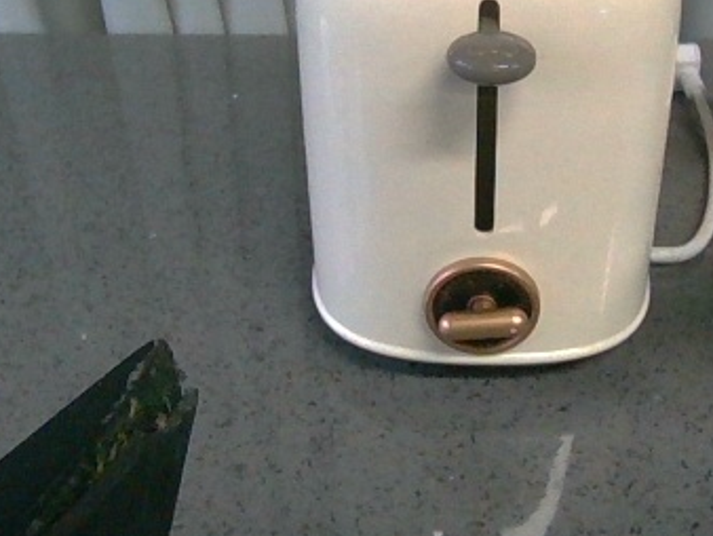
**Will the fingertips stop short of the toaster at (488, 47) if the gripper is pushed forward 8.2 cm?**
yes

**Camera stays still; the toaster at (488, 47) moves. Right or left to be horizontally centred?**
left

